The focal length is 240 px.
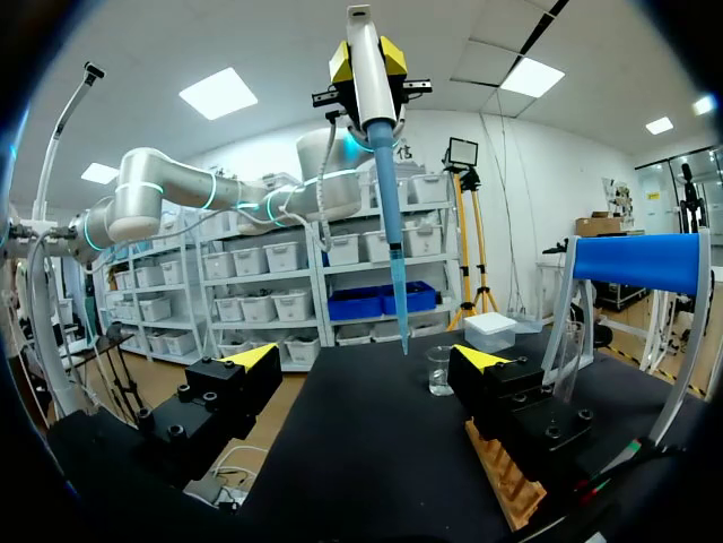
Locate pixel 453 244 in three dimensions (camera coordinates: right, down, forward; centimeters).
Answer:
(84.4, -18.6, 219.7)

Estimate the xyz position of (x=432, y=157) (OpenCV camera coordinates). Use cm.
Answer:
(70.7, -113.8, 231.5)

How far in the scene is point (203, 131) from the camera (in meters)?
1.96

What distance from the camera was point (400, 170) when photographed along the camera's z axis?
2303mm

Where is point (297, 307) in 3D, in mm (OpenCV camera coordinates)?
(-557, 349, 1868)

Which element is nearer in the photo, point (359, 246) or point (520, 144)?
point (359, 246)

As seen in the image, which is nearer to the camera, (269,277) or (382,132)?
(382,132)

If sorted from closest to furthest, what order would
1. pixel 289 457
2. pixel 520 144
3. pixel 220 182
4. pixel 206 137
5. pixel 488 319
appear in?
pixel 289 457, pixel 220 182, pixel 488 319, pixel 206 137, pixel 520 144

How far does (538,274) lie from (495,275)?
0.66 meters

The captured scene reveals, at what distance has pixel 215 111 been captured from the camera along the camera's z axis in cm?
162.6

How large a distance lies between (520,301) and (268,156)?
332.5 centimetres

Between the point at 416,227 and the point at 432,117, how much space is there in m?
1.54

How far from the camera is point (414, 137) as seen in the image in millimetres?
2310

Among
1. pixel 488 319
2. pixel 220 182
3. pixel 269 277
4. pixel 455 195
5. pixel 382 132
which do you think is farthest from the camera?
pixel 269 277

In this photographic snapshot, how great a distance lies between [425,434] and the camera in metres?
0.29

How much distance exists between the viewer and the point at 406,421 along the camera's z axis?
12.98 inches

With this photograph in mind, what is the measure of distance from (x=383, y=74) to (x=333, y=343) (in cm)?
195.6

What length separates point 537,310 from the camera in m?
2.35

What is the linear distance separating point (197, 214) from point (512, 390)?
2587 mm

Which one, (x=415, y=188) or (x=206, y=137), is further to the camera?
(x=206, y=137)

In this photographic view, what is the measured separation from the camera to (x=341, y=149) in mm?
398

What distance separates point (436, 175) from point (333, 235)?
42.98 inches

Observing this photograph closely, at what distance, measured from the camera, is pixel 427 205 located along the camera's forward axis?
1.81 metres
